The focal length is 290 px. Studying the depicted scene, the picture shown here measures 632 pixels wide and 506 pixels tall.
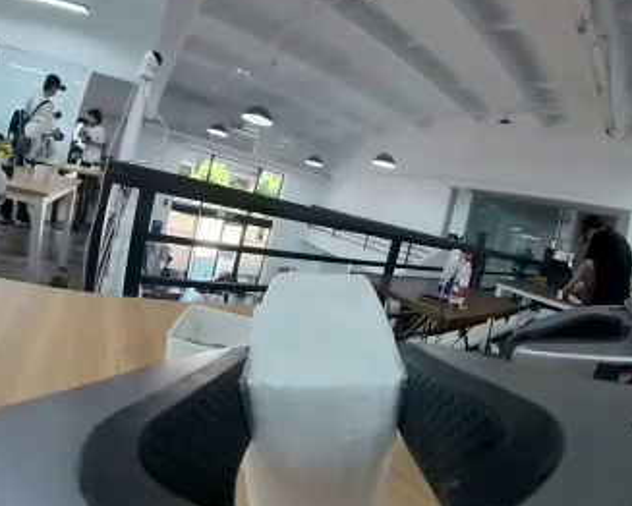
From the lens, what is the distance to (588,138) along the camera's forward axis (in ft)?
11.818

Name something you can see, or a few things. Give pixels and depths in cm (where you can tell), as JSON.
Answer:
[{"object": "tissues", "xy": [321, 377]}, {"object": "holder", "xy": [205, 331], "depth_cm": 49.9}]

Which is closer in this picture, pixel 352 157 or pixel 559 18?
pixel 559 18

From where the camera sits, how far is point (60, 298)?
0.460 m

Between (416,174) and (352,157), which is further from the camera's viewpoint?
(352,157)

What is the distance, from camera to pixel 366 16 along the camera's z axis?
119.89 inches

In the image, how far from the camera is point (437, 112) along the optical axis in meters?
5.508

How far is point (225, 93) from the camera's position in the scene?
6012 mm

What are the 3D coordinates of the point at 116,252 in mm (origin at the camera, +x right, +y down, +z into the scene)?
(-1972, 42, 2620)

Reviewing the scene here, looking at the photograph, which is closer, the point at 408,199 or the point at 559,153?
the point at 559,153

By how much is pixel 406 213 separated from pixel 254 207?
548.1 centimetres

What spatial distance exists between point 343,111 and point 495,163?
3.470 metres

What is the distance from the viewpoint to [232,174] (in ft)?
20.808

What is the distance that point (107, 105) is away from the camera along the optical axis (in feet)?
12.965

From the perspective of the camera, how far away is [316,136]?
6.455 m

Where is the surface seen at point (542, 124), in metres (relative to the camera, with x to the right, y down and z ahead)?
(4.070, -2.179, 4.065)

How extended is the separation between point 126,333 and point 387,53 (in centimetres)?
487.8

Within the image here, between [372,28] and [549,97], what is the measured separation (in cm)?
309.7
